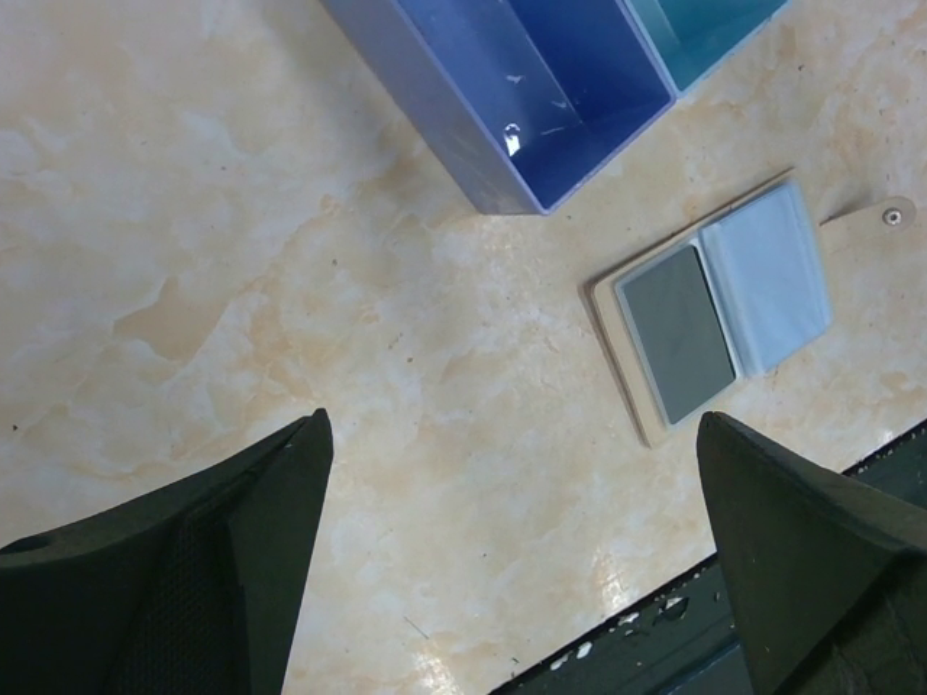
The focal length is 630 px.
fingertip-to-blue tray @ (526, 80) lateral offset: 0.2 inches right
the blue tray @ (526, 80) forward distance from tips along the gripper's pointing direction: 8.0 inches
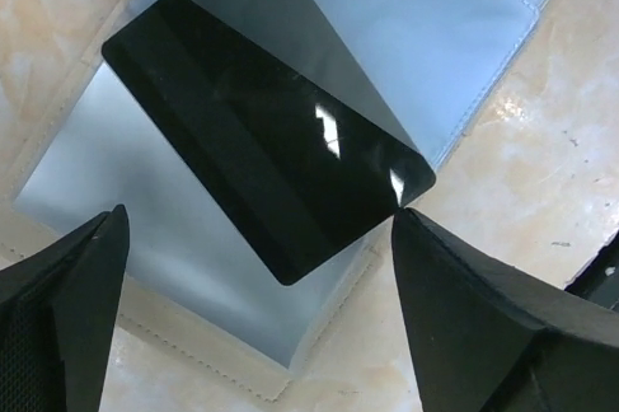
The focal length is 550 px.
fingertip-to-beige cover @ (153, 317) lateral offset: 1.2 inches left
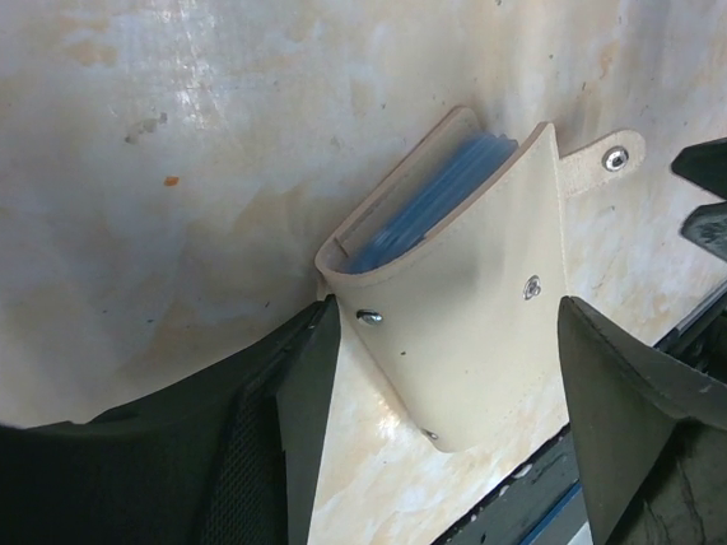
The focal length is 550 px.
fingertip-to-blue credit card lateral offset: 0.4 inches right
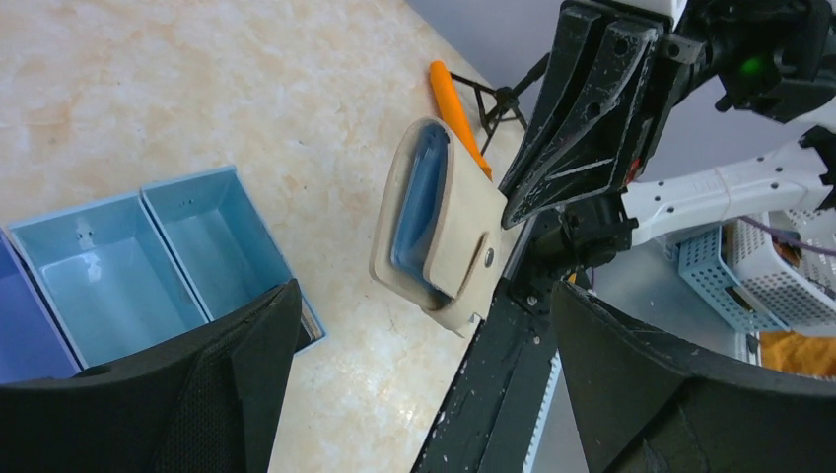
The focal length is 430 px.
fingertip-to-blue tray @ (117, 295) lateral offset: 9.8 inches left
